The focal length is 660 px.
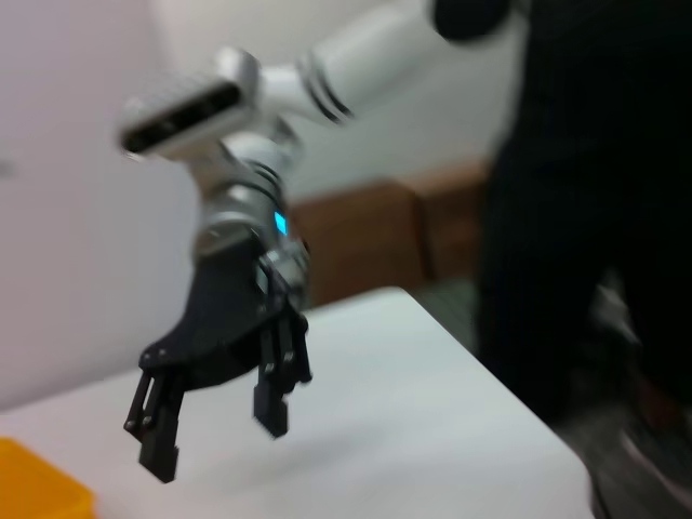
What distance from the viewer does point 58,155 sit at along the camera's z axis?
71.3cm

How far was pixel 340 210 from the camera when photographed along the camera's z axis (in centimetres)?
260.0

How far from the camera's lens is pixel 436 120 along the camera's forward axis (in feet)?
9.72

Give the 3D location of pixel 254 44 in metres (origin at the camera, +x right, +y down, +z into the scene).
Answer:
(-0.307, -0.799, 2.422)

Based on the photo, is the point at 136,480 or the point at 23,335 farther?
the point at 23,335

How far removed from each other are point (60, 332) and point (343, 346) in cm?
32.7

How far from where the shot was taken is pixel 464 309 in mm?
2262

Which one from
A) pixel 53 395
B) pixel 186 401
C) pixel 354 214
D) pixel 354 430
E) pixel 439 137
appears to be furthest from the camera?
pixel 439 137

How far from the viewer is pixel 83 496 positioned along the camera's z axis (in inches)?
16.97

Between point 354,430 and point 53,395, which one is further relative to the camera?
point 53,395

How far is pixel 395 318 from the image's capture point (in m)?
0.73

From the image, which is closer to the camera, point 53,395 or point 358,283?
point 53,395

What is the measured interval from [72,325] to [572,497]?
0.57 m

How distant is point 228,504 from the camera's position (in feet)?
1.62

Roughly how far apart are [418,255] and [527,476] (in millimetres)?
2146

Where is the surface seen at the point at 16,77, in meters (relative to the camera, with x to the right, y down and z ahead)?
(-0.332, -0.192, 0.686)

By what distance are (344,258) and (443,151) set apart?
33.51 inches

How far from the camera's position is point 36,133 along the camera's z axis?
70.2 cm

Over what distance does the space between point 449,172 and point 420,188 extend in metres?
0.24

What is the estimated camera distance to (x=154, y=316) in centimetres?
78.1

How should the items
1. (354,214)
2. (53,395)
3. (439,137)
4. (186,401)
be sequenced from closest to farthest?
1. (186,401)
2. (53,395)
3. (354,214)
4. (439,137)

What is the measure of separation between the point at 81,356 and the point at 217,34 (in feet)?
6.10

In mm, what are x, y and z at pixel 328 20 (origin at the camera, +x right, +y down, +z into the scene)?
(-39, -903, 2460)
